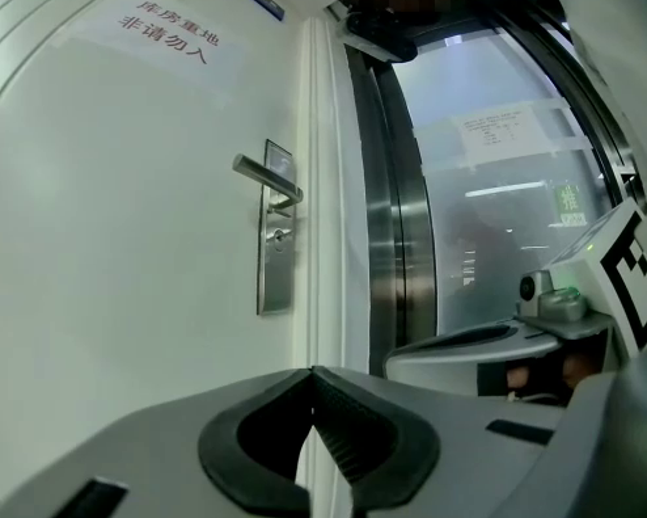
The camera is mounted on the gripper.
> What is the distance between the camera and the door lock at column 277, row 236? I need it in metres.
~0.336m
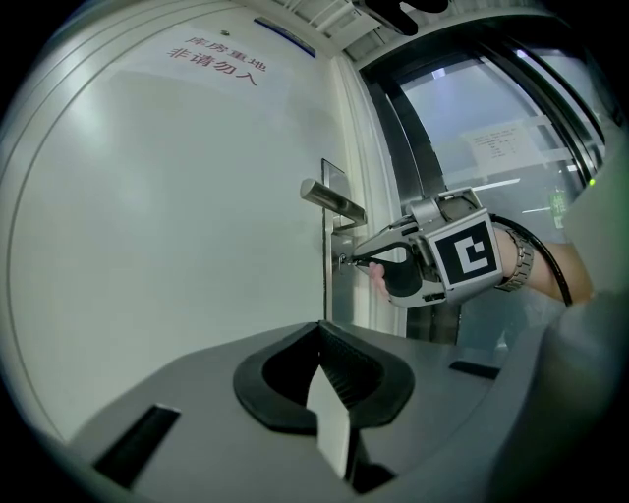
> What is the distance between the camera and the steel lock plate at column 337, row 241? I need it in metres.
~0.252m
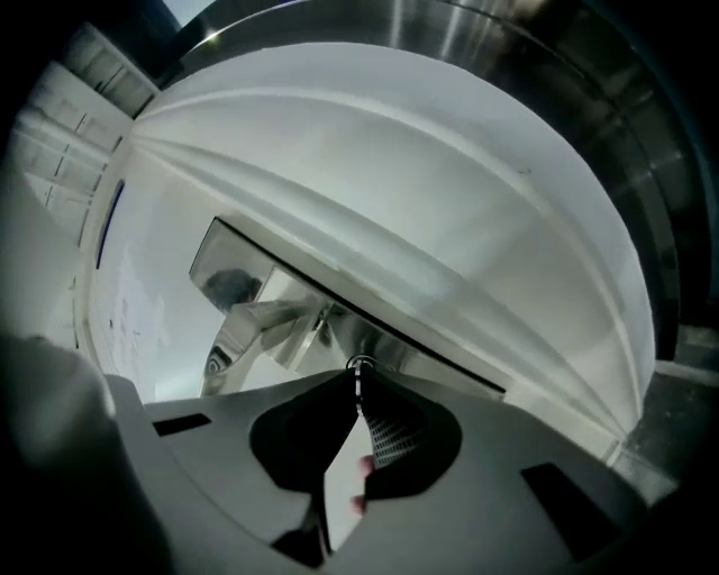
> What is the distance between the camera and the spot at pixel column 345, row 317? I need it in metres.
~0.115m
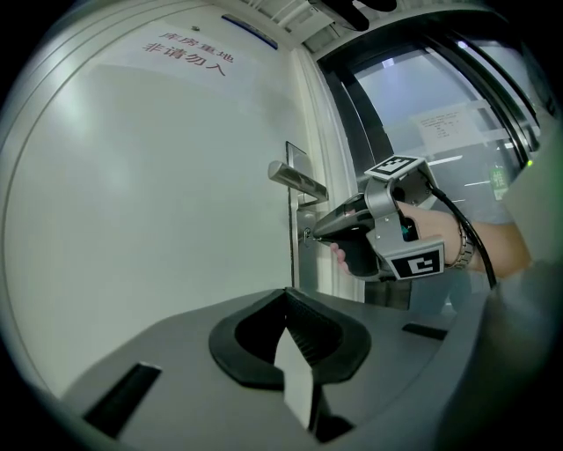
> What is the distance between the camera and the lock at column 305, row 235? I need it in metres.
~0.249m
